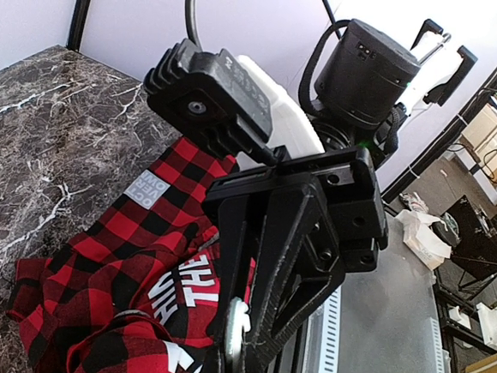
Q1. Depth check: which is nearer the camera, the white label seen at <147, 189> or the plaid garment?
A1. The plaid garment is nearer.

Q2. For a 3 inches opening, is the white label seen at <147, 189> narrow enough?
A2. Yes

